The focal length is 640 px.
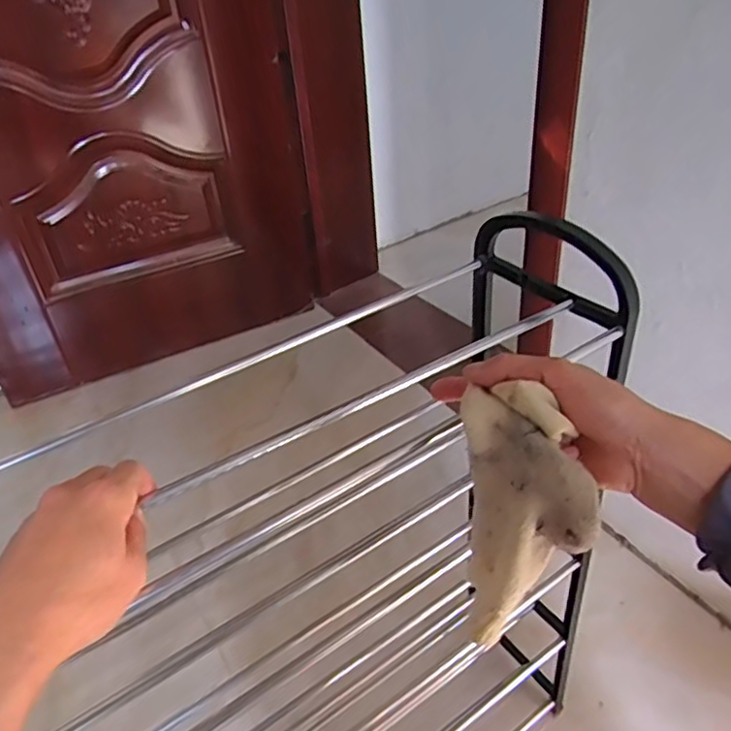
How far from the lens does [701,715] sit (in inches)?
37.19

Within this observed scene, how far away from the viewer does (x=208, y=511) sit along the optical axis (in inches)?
52.60

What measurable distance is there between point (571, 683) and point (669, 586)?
320 millimetres

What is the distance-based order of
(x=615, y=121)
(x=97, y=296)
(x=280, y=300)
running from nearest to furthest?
1. (x=615, y=121)
2. (x=97, y=296)
3. (x=280, y=300)

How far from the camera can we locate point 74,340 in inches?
65.02

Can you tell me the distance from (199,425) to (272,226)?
621 millimetres

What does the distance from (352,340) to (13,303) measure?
2.726 feet

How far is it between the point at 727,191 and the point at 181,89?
95.81 inches

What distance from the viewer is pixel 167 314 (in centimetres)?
180.3

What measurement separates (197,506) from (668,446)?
3.653 ft

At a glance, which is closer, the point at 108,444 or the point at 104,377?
the point at 108,444

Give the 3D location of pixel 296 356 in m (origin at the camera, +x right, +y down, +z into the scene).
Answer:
(-0.180, -0.024, 1.653)

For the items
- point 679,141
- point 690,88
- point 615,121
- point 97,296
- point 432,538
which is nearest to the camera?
point 690,88

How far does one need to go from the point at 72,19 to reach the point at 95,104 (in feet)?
0.856

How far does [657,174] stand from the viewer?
2.521 ft

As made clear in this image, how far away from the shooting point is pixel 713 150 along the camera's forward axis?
2.073 feet

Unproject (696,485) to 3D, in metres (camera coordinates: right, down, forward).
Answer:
(0.201, 0.073, 0.387)

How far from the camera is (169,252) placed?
1.620m

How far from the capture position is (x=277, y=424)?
1.584m

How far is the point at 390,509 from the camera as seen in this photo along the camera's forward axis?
1.268 metres

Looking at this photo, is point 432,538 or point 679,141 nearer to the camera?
point 679,141

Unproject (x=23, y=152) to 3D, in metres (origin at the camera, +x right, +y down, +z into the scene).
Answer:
(-0.717, -0.446, 1.336)

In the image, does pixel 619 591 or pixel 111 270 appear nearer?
pixel 619 591
